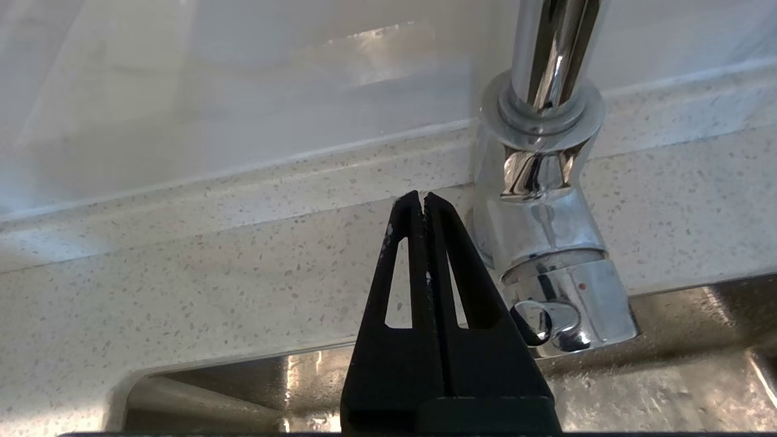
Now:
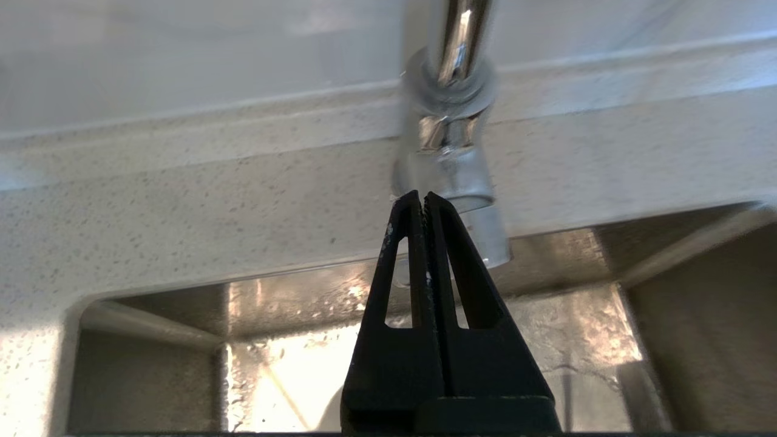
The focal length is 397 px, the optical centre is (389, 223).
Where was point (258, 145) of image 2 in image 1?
[315, 201]
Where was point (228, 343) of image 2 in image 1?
[286, 418]
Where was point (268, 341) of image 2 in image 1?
[328, 416]
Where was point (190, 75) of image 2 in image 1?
[244, 131]
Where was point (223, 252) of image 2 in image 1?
[277, 321]
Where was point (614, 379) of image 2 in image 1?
out of view
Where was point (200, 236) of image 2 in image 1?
[252, 303]
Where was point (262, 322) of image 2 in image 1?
[321, 396]
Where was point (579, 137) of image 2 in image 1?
[695, 170]
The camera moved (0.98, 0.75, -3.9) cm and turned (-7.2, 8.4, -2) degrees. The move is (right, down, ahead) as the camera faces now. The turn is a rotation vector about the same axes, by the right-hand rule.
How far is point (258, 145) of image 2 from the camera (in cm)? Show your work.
Match in image 1: (315, 201)
Lens distortion: small
Without the rotation = (315, 201) rotated by (7.2, -8.4, 2) degrees = (253, 145)
Disparity in x = 253 − 258 = -5 px, too small to triangulate
Depth ≈ 30.4 cm
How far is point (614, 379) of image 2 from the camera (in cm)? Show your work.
Match in image 1: out of view, so can't triangulate
Depth ≈ 43.4 cm
